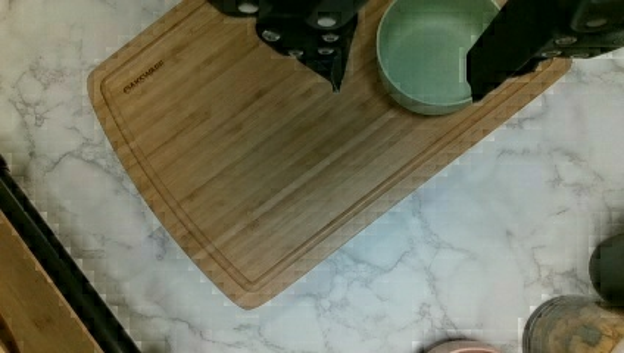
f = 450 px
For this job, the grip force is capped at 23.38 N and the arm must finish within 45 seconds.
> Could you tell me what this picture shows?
A black gripper is poised over a wooden cutting board with a pale green bowl on it, with a few other items partly visible around the edges.
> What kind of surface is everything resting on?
A white and grey marble-patterned surface
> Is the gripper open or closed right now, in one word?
Open
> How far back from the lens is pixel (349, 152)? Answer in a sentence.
Looking through the camera, pixel (349, 152) is about 44.1 cm away.
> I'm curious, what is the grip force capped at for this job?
23.38 N
